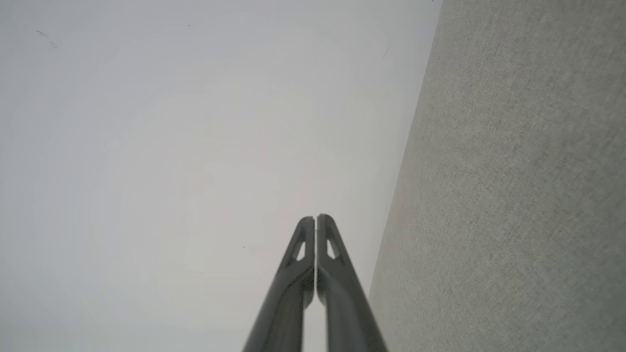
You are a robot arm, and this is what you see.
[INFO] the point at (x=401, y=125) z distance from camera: 59.2 centimetres
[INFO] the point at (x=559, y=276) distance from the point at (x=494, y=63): 14.9 centimetres
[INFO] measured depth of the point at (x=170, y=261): 72.3 centimetres
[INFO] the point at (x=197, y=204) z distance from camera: 65.3 centimetres
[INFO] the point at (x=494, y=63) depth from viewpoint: 20.1 centimetres
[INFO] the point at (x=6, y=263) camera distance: 66.7 centimetres
